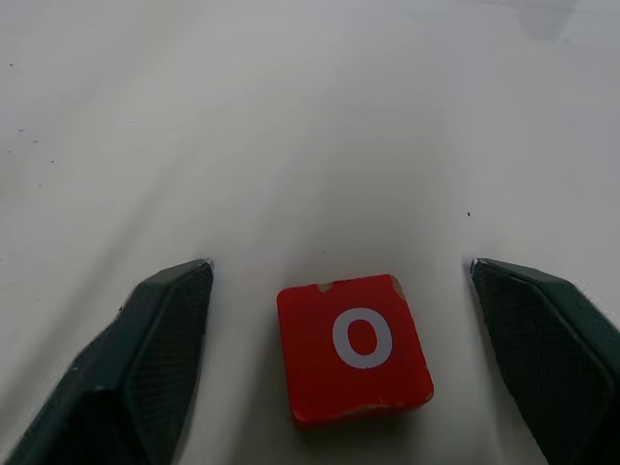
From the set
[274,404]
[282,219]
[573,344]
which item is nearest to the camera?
[573,344]

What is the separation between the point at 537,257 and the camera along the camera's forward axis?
0.359 ft

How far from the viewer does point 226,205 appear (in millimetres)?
118

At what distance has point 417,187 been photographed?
12.2 cm

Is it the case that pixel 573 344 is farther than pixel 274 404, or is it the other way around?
pixel 274 404

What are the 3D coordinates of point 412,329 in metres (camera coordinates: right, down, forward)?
(0.023, 0.021, 0.085)

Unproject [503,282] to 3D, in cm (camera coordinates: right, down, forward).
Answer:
(4.1, 1.1, 8.2)

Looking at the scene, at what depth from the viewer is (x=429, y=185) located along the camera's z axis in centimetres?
12.3

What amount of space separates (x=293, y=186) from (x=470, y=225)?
0.179 ft

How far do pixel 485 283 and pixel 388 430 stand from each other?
0.040m

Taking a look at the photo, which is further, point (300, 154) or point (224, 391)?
point (300, 154)

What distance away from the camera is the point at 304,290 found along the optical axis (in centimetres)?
8.9

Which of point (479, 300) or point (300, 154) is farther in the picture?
point (300, 154)

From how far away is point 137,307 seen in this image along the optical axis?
68 millimetres

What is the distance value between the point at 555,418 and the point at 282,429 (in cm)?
5.3

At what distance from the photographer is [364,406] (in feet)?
0.249

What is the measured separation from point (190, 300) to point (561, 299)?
2.75 inches

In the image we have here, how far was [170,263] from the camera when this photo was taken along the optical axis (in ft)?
0.347

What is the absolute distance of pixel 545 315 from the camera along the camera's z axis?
0.070 meters

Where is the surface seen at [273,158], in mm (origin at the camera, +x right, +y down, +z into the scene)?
(-12, -25, 129)

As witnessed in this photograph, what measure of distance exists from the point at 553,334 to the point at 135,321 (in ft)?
0.239

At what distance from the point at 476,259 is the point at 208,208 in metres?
0.078

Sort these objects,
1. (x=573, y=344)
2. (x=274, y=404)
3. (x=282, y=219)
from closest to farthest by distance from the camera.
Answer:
(x=573, y=344) → (x=274, y=404) → (x=282, y=219)
